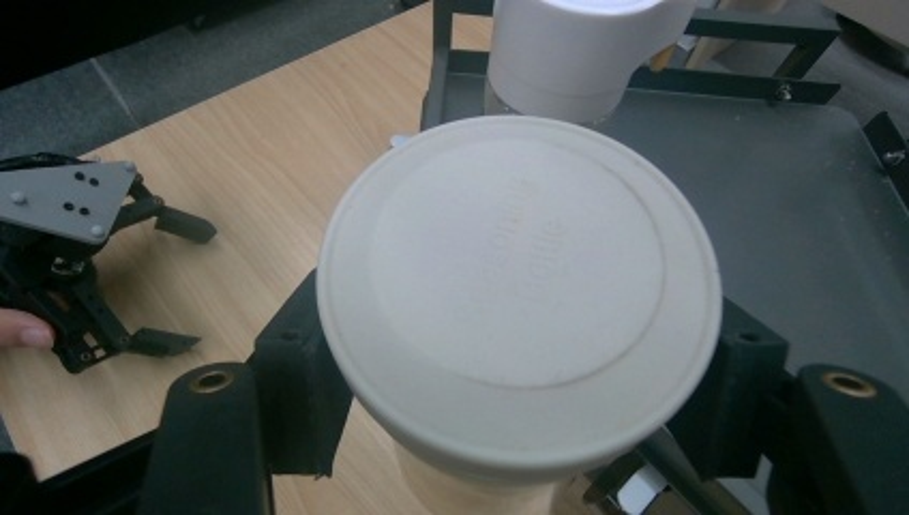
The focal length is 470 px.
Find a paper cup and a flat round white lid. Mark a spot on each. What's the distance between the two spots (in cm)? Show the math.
Paper cup: pixel (504, 473), depth: about 6.1 cm
Flat round white lid: pixel (519, 280), depth: about 7.3 cm
Offset across the image: about 2.5 cm
Depth offset = 7.3 - 6.1 = 1.2 cm
Distance = sqrt(offset across the image^2 + depth offset^2) = sqrt(2.5^2 + 1.2^2) = 2.8 cm
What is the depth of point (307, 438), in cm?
7.4
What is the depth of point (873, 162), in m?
0.290
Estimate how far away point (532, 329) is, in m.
0.069
